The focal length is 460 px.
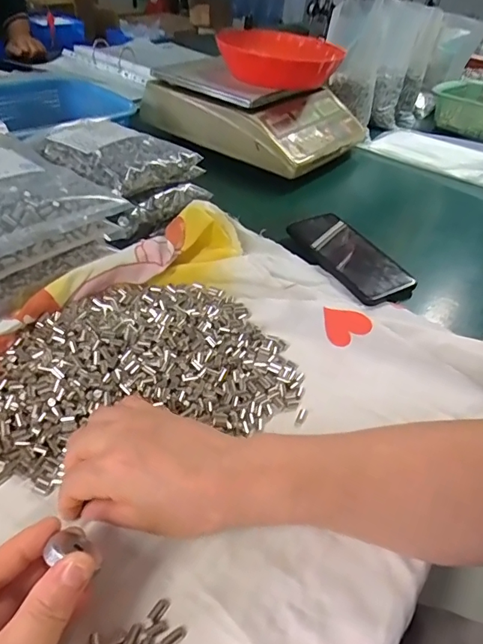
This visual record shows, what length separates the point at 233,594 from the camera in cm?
26.9

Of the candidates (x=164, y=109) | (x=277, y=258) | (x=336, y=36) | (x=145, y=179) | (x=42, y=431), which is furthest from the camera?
(x=336, y=36)

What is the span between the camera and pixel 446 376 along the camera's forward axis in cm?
41.5

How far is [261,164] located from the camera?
0.710 metres

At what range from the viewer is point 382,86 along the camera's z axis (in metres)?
0.937

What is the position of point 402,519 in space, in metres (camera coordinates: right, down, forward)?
(0.093, 0.114, 0.266)

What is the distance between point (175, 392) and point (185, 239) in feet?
0.654

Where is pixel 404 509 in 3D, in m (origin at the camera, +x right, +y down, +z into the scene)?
(0.094, 0.108, 0.265)

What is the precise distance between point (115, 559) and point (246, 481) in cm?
9.8

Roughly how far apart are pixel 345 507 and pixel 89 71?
1080 mm

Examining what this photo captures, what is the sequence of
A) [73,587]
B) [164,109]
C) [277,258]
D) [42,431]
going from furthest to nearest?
[164,109] > [277,258] > [42,431] > [73,587]

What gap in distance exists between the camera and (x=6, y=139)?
0.498 metres

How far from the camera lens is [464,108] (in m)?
0.939

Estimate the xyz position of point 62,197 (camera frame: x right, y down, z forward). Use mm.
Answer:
(-160, -111, 411)

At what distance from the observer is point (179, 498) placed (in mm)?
251

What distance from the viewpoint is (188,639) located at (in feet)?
0.815

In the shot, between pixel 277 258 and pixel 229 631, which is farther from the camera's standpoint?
pixel 277 258

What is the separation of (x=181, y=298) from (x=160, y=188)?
154 mm

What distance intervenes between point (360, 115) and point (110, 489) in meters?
0.837

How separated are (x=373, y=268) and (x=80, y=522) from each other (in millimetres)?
401

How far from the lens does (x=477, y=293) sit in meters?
0.540

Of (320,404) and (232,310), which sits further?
(232,310)

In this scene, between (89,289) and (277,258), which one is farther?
(277,258)
